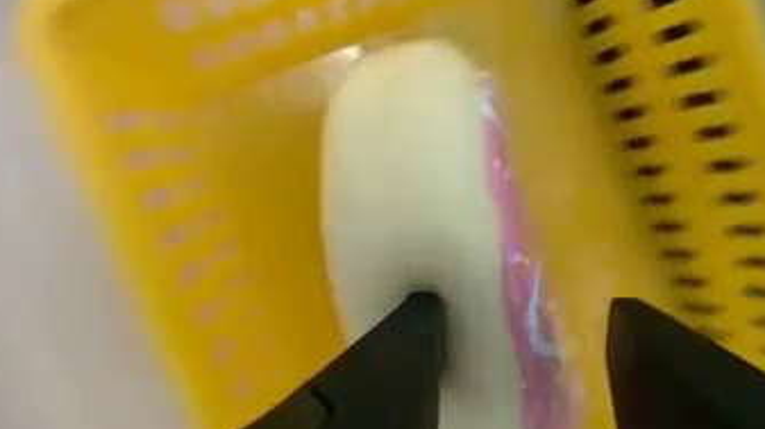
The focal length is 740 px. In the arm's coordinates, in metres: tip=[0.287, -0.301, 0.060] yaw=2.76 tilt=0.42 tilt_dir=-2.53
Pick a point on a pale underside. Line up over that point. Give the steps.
Pale underside: at (409, 253)
Going straight down, the gripper lands at: (524, 326)
Error right in the picture: about -0.017 m
Error up in the picture: about 0.010 m
Picture right, in the arm's axes = (cos(yaw), sin(yaw)) = (cos(2.76), sin(2.76)) = (-0.928, 0.372)
Picture up, in the arm's axes = (-sin(yaw), cos(yaw)) = (-0.372, -0.928)
Move = error right * picture right + error up * picture up = -0.017 * (-0.928, 0.372) + 0.010 * (-0.372, -0.928) = (0.012, -0.016) m
Goal = tip + move = (0.287, -0.301) + (0.012, -0.016) = (0.299, -0.317) m
Length of the move = sqrt(0.012^2 + (-0.016)^2) = 0.02000 m
Lined up already (within 0.02 m)? 0.02000 >= 0.02, so no
